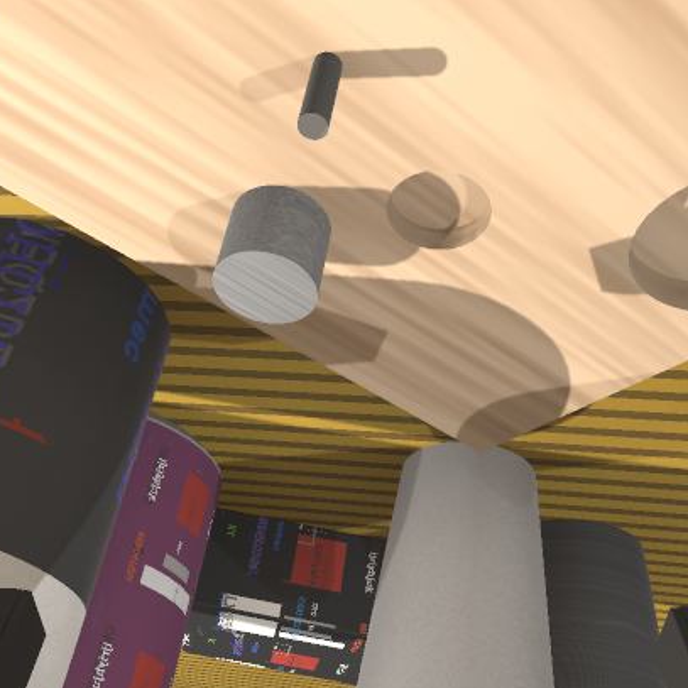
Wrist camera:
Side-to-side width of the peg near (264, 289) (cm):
2.0
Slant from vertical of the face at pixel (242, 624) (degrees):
90
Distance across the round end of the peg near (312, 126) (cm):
0.5
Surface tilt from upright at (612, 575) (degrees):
6
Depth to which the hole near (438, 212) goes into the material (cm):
0.6
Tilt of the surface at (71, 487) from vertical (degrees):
0
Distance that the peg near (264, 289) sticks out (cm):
1.7
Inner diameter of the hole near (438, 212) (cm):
2.0
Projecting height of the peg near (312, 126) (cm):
1.5
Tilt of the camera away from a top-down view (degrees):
53
